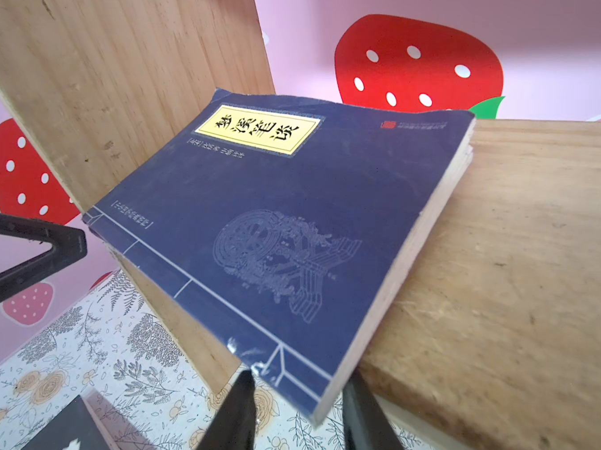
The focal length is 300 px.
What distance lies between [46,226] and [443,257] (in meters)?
0.195

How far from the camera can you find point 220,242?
0.126 metres

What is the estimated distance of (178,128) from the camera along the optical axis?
0.213 m

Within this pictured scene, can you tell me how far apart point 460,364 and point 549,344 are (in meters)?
0.027

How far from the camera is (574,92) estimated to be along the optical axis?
0.254 metres

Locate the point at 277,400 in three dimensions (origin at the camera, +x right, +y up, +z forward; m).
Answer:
(-0.024, -0.168, 0.310)

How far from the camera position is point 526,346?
0.092 metres

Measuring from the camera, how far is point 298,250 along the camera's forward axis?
0.110 metres

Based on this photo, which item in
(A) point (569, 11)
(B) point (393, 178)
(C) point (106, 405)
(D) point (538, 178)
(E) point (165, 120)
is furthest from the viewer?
(C) point (106, 405)

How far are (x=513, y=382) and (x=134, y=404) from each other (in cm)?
38.5

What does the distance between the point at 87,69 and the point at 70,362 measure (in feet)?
1.293

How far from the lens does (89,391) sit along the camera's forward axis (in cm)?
36.5

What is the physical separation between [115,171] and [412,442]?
30.6cm

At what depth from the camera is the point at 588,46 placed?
0.766 ft

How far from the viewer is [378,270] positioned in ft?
0.316

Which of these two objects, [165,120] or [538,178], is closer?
[538,178]

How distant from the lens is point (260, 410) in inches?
12.08

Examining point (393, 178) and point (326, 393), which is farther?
point (393, 178)

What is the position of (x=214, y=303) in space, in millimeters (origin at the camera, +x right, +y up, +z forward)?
(-30, -26, 105)

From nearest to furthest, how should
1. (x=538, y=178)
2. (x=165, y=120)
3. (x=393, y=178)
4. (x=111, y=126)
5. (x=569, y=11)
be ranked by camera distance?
1. (x=393, y=178)
2. (x=538, y=178)
3. (x=111, y=126)
4. (x=165, y=120)
5. (x=569, y=11)

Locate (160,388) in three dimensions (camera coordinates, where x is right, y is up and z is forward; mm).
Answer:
(-162, -176, 348)

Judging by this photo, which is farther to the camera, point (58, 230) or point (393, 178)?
point (58, 230)

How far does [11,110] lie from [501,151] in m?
0.261
